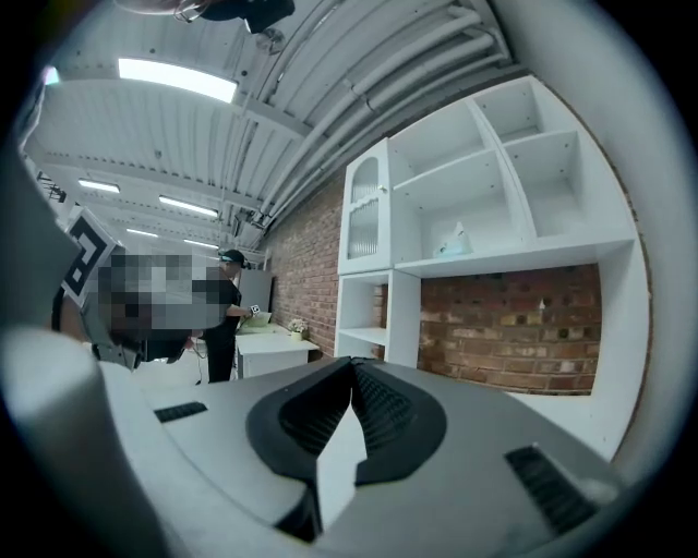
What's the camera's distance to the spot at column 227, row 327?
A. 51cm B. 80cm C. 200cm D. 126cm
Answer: D. 126cm
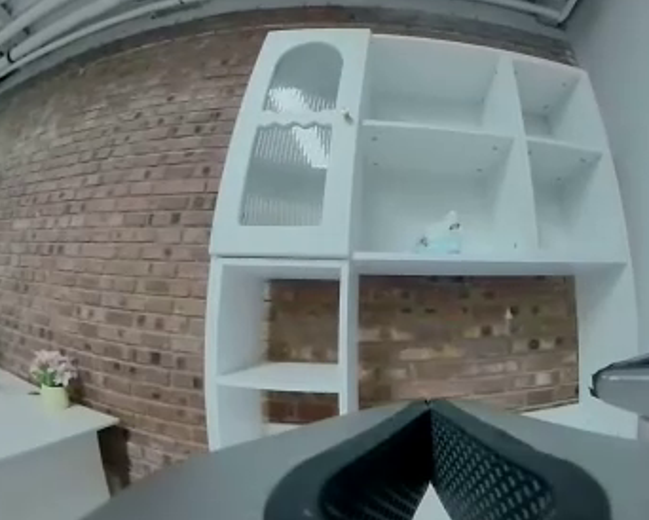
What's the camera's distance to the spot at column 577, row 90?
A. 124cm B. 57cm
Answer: B. 57cm
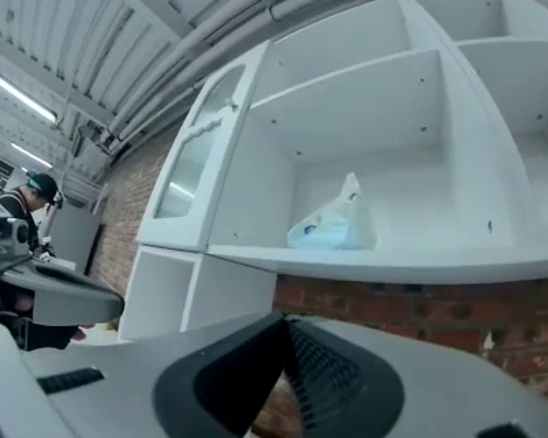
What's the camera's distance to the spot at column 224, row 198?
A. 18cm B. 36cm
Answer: B. 36cm
